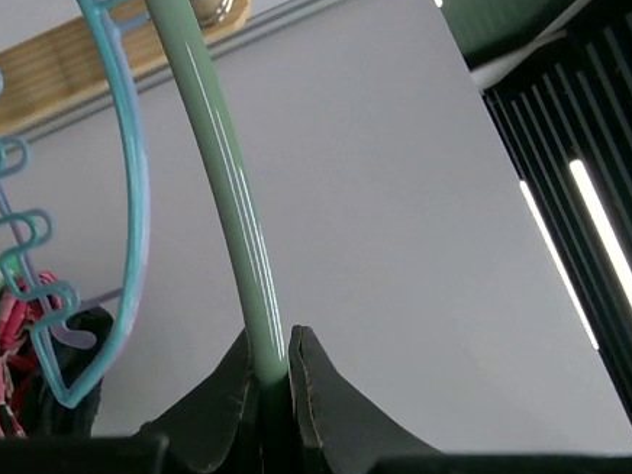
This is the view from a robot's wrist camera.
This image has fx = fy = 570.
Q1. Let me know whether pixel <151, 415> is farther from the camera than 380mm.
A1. yes

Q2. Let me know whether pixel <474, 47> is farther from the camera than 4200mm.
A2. no

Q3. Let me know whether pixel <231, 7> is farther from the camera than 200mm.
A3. yes

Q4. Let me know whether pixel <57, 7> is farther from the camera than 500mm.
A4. yes

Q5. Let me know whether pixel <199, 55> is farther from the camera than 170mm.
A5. no

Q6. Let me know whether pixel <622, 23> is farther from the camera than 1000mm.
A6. yes

